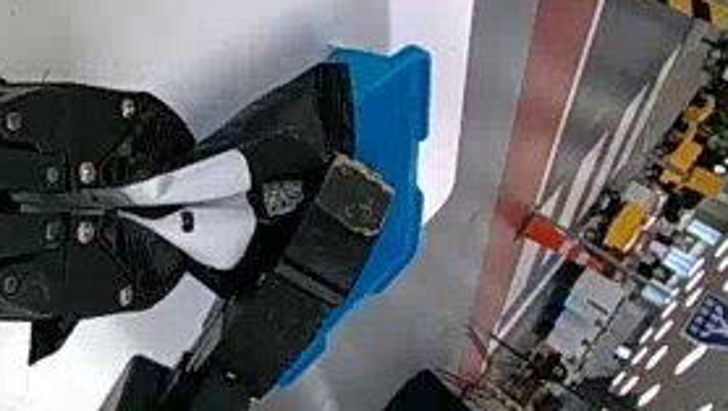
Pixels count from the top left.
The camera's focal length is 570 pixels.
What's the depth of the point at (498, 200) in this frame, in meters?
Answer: Roughly 3.92 metres from the viewpoint.
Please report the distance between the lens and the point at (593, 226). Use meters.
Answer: 7.69 metres, roughly.
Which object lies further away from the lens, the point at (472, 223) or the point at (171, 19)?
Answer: The point at (472, 223) is the farther one.
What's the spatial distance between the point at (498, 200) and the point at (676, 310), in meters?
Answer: They're about 5.23 metres apart.
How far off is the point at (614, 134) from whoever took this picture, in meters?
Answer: I'd estimate 5.75 metres.
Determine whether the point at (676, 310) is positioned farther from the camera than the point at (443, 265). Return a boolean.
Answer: true
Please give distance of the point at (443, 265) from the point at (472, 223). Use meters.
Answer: Straight line: 0.34 metres.
